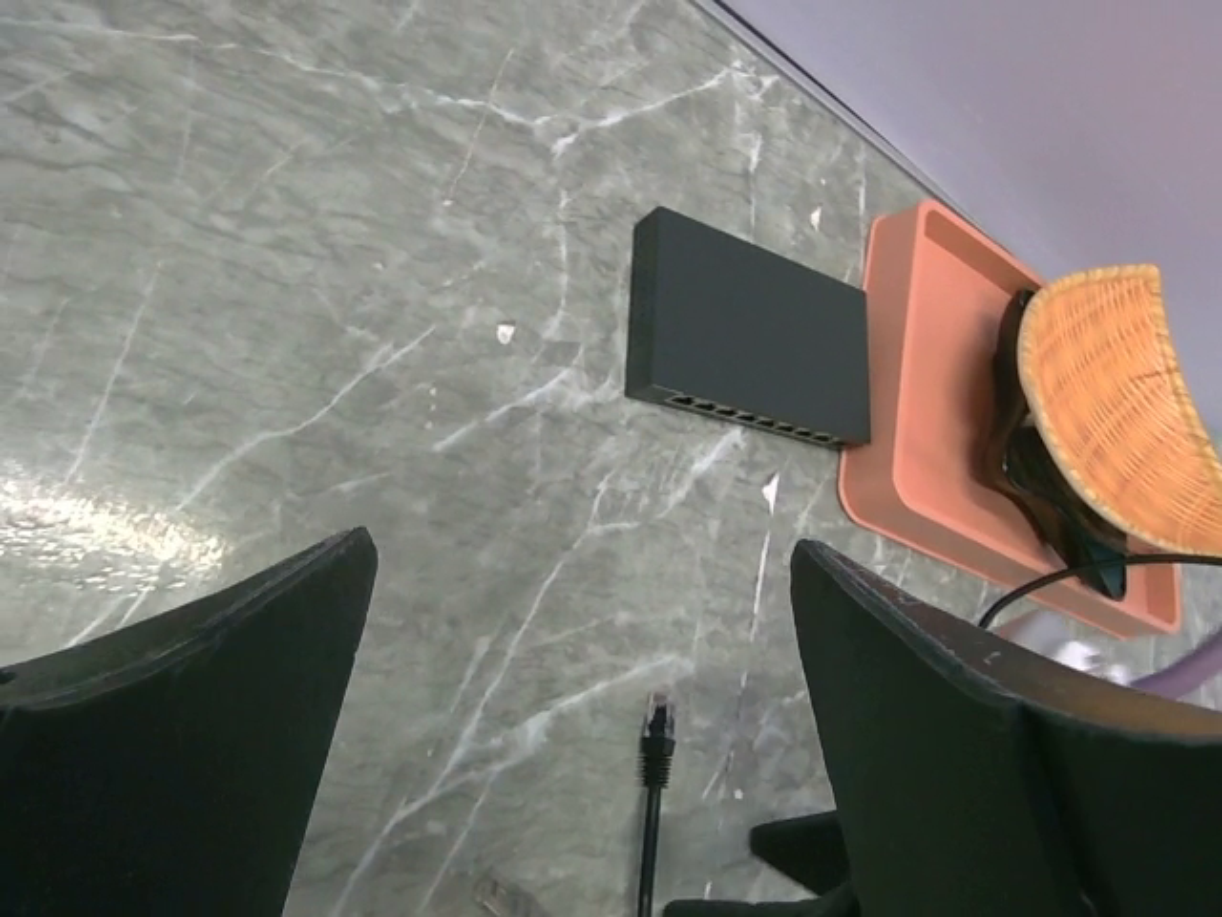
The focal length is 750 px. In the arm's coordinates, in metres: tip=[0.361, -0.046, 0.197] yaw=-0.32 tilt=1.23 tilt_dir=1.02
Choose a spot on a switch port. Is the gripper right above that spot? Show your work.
Switch port: pixel (743, 415)
Spot straight below the gripper: (350, 611)
Gap right in the image ~ 0.194 m
Gap up in the image ~ 0.117 m
Image right, in the arm's axes = (cos(yaw), sin(yaw)) = (cos(-0.32), sin(-0.32)) = (0.949, -0.315)
Image up, in the arm's axes = (-sin(yaw), cos(yaw)) = (0.315, 0.949)
Move = gap right * image right + gap up * image up = 0.194 * (0.949, -0.315) + 0.117 * (0.315, 0.949) = (0.221, 0.050) m
New position = tip + move = (0.361, -0.046) + (0.221, 0.050) = (0.582, 0.004) m
Distance to move = sqrt(0.221**2 + 0.050**2) = 0.227 m
Lined up (within 0.02 m)? 0.227 >= 0.02, so no
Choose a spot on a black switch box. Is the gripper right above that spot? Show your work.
Black switch box: pixel (745, 344)
Spot straight below the gripper: (350, 611)
Gap right in the image ~ 0.184 m
Gap up in the image ~ 0.151 m
Image right, in the arm's axes = (cos(yaw), sin(yaw)) = (cos(-0.32), sin(-0.32)) = (0.949, -0.315)
Image up, in the arm's axes = (-sin(yaw), cos(yaw)) = (0.315, 0.949)
Move = gap right * image right + gap up * image up = 0.184 * (0.949, -0.315) + 0.151 * (0.315, 0.949) = (0.222, 0.085) m
New position = tip + move = (0.361, -0.046) + (0.222, 0.085) = (0.583, 0.039) m
Distance to move = sqrt(0.222**2 + 0.085**2) = 0.238 m
Lined up (within 0.02 m)? 0.238 >= 0.02, so no
